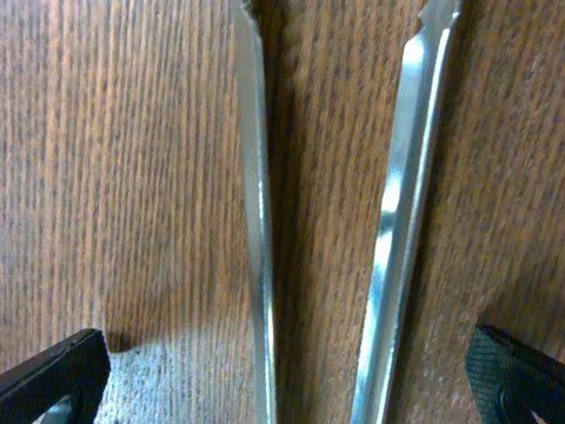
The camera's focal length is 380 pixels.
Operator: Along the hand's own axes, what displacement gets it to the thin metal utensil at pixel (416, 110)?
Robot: Right: 2.8 centimetres, then up: 5.6 centimetres, then forward: 1.3 centimetres
